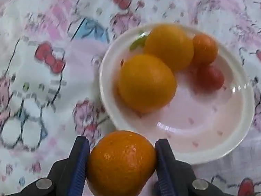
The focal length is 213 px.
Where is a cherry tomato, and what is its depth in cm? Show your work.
Pixel: (209, 77)
Edges: (209, 65), (209, 92)
Size in pixels = 92 - 65 = 27 px
Real size ≈ 3.4 cm
Depth = focal length · real size / size in pixels = 213 · 3.4 / 27 = 26.8 cm
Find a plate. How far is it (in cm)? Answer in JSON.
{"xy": [206, 145], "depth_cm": 21.9}
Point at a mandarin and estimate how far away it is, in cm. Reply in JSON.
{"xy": [121, 167], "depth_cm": 9.8}
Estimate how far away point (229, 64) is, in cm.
27.2
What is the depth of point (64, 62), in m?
0.25
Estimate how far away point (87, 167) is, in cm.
10.4
